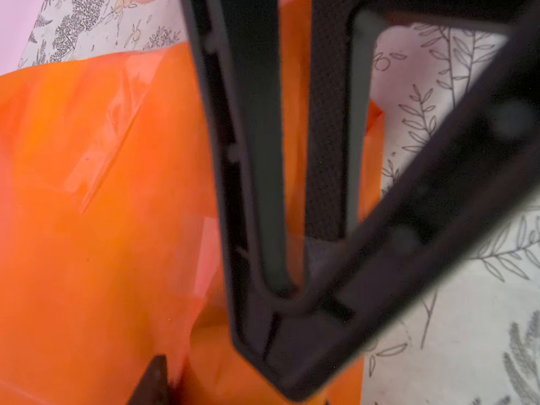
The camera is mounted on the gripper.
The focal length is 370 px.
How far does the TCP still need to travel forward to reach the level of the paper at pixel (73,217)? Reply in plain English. The gripper's remaining advance to be level with the paper at pixel (73,217) is 3.9 centimeters.
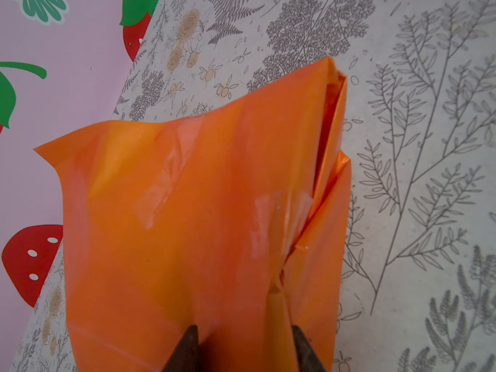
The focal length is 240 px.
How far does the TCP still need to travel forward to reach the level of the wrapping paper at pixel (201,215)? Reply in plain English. The gripper's remaining advance to be level with the wrapping paper at pixel (201,215) is 2.9 centimeters.
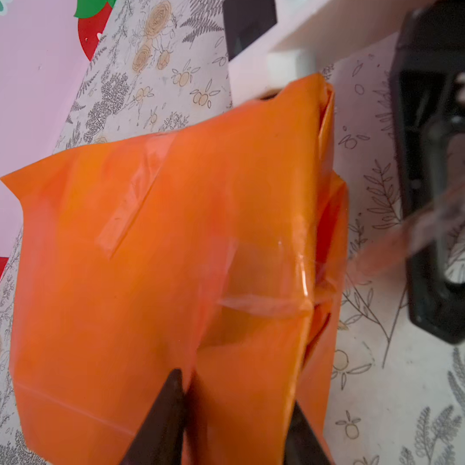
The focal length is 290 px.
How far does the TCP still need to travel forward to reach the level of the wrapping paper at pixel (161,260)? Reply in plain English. The gripper's remaining advance to be level with the wrapping paper at pixel (161,260) is 3.4 centimeters.
